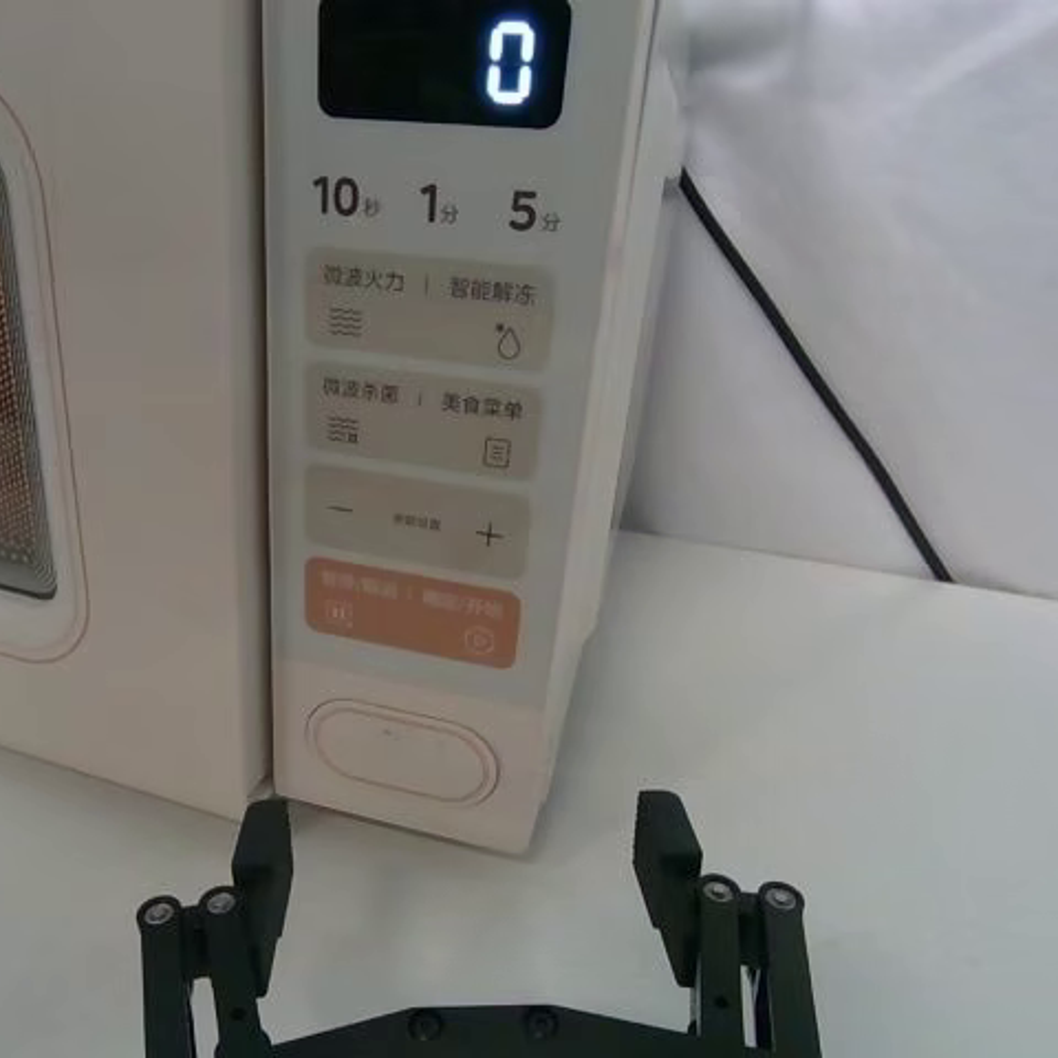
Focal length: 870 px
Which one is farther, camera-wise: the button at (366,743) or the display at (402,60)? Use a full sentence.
As for the button at (366,743) and the display at (402,60), the farther away is the button.
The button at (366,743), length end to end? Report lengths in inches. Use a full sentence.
Based on the photo, the length of the button at (366,743) is estimated at 2.2 inches.
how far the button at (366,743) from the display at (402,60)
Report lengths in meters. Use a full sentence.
Measured in 3D, the distance from the button at (366,743) to the display at (402,60) is 0.177 meters.
